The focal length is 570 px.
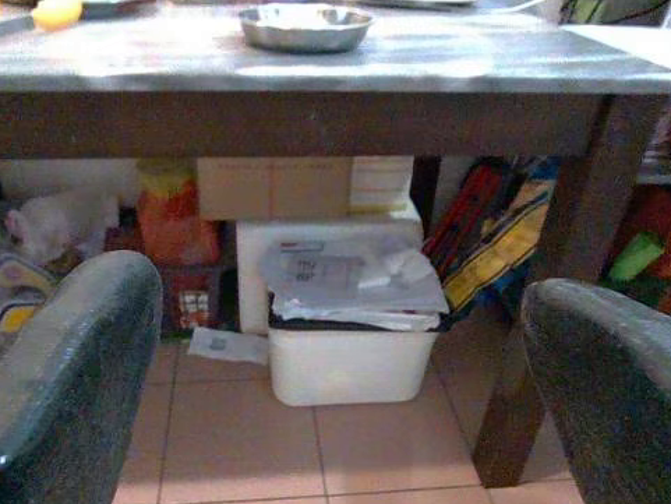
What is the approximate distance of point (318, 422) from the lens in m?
1.085

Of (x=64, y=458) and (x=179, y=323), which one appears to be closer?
(x=64, y=458)

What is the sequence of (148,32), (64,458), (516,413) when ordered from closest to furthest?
(64,458) → (148,32) → (516,413)

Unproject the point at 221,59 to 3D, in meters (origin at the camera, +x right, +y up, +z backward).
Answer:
(-0.114, 0.191, -0.560)

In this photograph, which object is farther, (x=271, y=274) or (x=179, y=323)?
(x=179, y=323)

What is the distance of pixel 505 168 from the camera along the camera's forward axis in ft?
4.357

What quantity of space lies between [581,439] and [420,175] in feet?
4.267

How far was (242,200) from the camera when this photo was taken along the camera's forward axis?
1.105 metres

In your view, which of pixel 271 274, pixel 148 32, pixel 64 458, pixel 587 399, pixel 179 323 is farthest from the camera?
pixel 179 323

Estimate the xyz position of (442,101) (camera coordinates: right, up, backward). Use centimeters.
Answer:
(11.1, 15.5, -59.4)

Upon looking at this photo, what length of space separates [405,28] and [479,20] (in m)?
0.145

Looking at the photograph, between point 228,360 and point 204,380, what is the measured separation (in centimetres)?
6.9

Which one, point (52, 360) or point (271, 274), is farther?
point (271, 274)

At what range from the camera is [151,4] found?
829 mm

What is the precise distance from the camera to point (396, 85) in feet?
1.803

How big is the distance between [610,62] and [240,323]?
862 millimetres

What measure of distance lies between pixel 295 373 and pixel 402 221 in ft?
1.257

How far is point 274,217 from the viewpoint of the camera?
1141 mm

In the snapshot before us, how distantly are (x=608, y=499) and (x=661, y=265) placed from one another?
4.020 ft

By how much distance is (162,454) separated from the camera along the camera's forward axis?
3.280 ft

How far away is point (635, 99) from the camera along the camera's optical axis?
62.3cm

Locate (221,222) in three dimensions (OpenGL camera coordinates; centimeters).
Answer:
(-23.6, 6.0, -116.7)

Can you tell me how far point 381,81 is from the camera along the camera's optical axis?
1.780 feet
